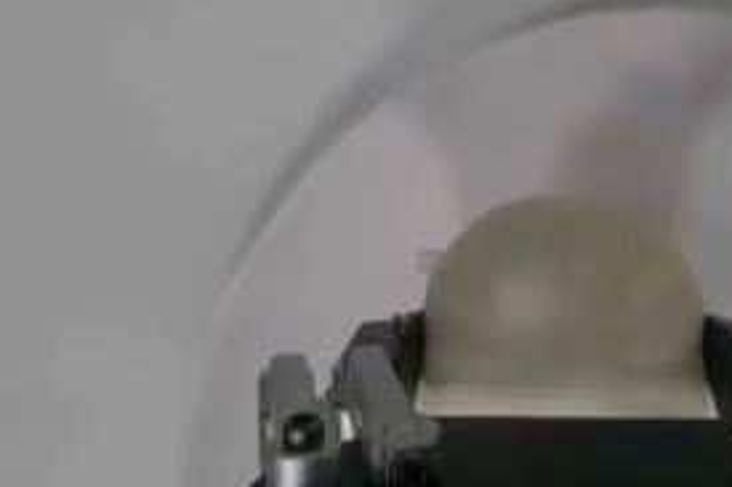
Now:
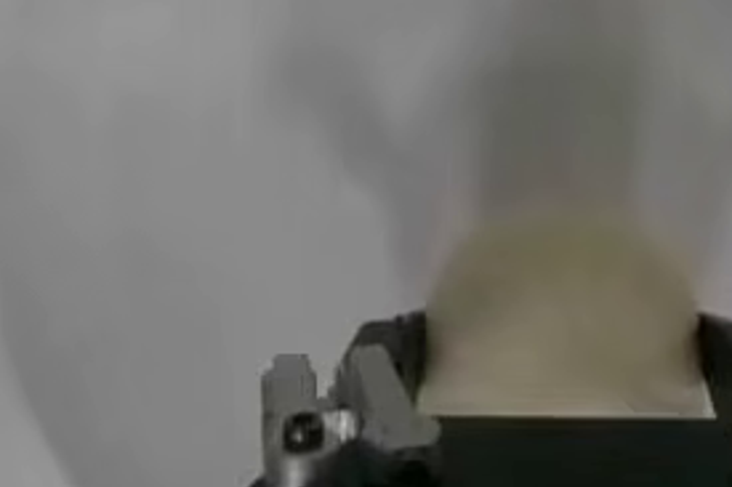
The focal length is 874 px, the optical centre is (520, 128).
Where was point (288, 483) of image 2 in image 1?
on the gripper
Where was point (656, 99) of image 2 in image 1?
out of view
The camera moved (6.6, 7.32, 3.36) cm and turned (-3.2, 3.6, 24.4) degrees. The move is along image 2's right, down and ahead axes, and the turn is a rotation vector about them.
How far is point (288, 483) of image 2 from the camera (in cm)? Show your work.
In image 1: it moves with the camera, so can't triangulate
Depth ~ 14.0 cm
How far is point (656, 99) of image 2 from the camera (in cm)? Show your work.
In image 1: out of view, so can't triangulate
Depth ~ 28.2 cm
